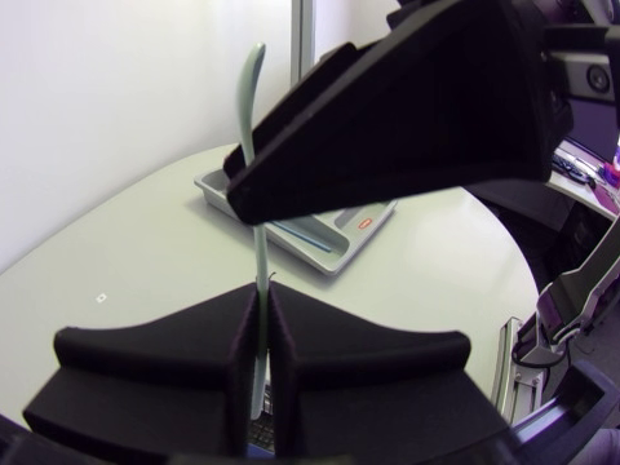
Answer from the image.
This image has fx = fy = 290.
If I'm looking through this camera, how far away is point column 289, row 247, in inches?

19.2 inches

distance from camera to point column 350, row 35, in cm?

160.4 centimetres

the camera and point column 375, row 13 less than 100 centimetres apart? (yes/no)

no

